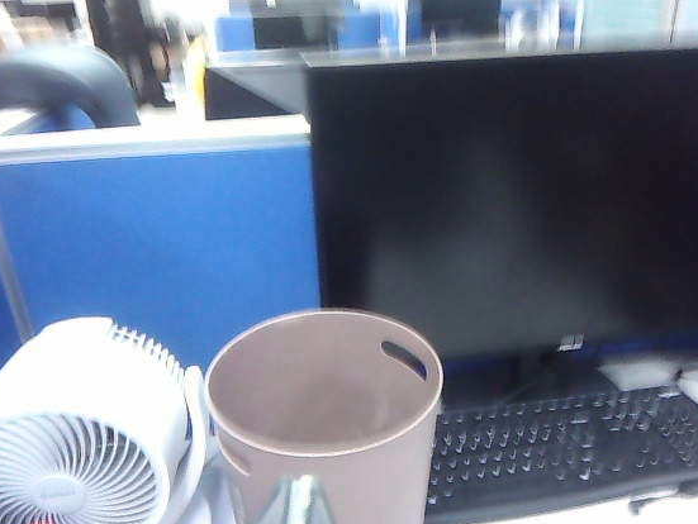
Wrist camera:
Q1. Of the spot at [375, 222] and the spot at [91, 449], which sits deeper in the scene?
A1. The spot at [375, 222].

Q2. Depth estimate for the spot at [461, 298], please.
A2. 66.2 centimeters.

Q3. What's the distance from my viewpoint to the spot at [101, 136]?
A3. 70.3 centimeters.

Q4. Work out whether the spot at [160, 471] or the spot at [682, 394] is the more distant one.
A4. The spot at [682, 394].

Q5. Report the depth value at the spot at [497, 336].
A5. 69.1 centimeters.

